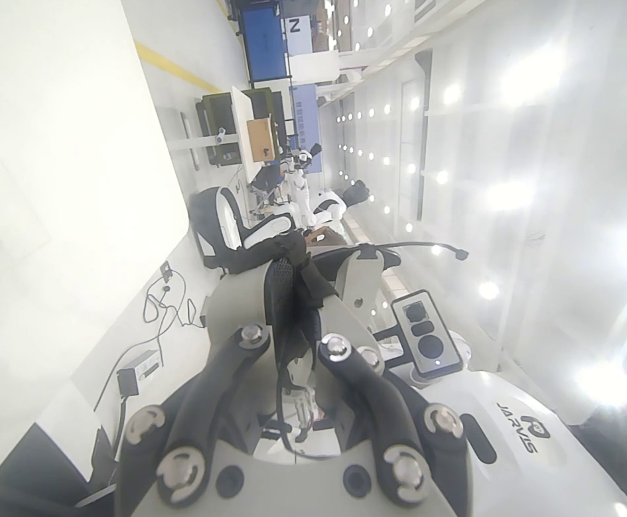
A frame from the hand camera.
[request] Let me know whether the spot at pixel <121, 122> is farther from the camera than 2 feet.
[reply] Nope
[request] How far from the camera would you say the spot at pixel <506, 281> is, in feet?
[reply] Around 15.2 feet
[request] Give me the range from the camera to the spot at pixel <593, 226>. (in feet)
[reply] Around 11.6 feet
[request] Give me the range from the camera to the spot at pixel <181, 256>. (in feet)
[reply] Around 7.1 feet
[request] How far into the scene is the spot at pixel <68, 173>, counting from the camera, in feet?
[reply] Around 1.1 feet
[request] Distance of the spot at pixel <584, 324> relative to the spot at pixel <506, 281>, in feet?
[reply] Around 3.6 feet
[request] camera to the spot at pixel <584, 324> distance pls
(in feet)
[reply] Around 12.1 feet
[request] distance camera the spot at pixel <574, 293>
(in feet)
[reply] Around 12.4 feet
